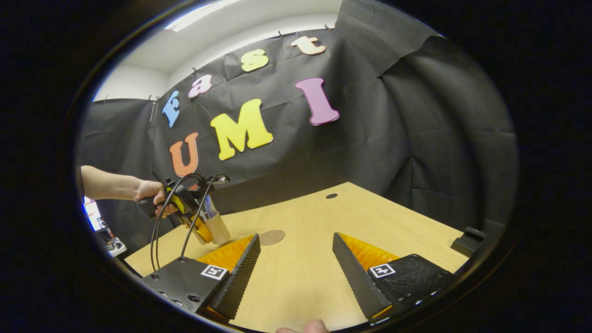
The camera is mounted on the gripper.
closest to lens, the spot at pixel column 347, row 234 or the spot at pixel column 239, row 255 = The spot at pixel column 239, row 255
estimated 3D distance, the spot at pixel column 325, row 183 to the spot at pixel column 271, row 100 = 613 mm
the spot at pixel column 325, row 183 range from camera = 768 mm
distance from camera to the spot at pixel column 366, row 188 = 743 mm
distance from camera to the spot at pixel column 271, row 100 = 756 mm
